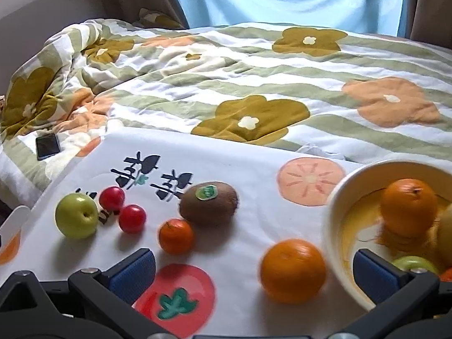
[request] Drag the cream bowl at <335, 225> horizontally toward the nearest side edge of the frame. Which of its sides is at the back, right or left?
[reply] Left.
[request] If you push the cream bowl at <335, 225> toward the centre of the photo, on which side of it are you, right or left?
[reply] Right.
